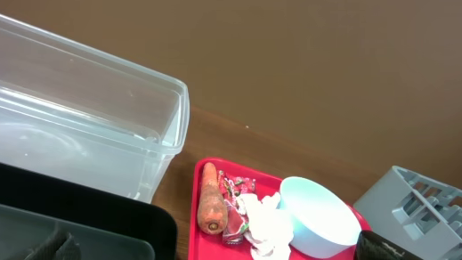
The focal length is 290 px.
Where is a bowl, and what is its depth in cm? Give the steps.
Pixel: (324, 219)
Endpoints: (309, 179), (331, 256)
Apparent size = √((331 − 309)² + (256 − 179)²) = 80 px
Real size ≈ 11.3 cm
Distance from the camera = focal length × real size / apparent size = 290 × 11.3 / 80 = 41.0 cm
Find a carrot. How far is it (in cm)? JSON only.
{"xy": [211, 214], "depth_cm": 31.1}
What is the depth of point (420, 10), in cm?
52.3
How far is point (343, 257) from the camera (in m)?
0.39
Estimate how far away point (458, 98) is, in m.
0.60
